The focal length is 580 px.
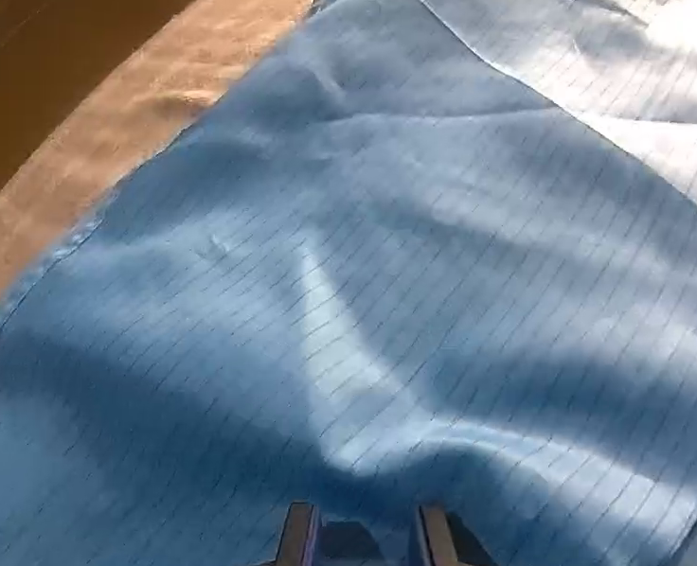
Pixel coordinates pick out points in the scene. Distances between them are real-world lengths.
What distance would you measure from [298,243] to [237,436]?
2.35 inches

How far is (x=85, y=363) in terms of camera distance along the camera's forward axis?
6.12 inches

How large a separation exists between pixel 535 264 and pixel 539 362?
0.029 meters

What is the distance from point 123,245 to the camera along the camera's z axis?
18.5 cm

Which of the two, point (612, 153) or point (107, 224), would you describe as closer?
point (612, 153)

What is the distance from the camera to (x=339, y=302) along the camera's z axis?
14.9cm

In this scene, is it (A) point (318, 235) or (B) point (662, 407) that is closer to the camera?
(B) point (662, 407)

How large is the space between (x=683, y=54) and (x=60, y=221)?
26.4cm

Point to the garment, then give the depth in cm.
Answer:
(542, 240), 14.4 cm

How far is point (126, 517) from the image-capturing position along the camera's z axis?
5.27 inches

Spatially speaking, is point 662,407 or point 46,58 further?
point 46,58

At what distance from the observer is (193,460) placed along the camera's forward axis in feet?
0.440

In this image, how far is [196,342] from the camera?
0.148m

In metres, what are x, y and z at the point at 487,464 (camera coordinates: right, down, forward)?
(0.027, 0.035, 0.106)

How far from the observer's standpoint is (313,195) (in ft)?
0.579

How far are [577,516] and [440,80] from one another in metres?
0.152

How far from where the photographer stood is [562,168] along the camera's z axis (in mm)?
157

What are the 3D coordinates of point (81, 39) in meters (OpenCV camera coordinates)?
(-0.614, -0.589, 1.176)
